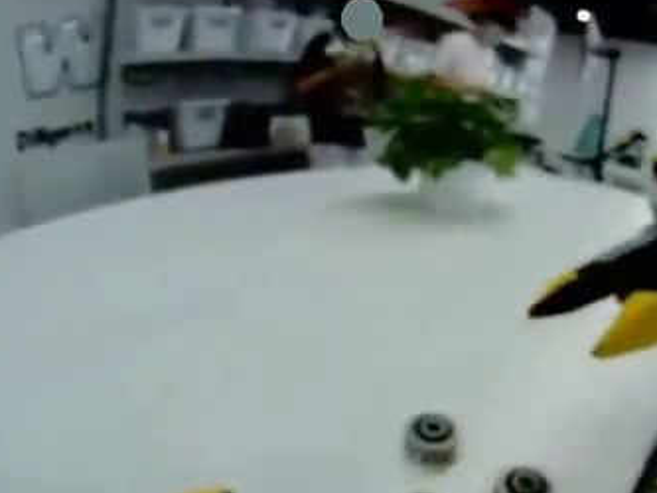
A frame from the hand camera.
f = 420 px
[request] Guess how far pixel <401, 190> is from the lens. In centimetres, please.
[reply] 113.8 cm
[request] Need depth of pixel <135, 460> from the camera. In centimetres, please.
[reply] 27.9 cm
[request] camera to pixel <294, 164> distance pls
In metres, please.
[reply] 2.964 m
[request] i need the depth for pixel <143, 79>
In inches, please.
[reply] 91.0 in
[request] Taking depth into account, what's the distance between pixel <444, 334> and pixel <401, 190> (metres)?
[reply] 0.739 m
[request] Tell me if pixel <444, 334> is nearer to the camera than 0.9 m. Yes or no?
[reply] yes
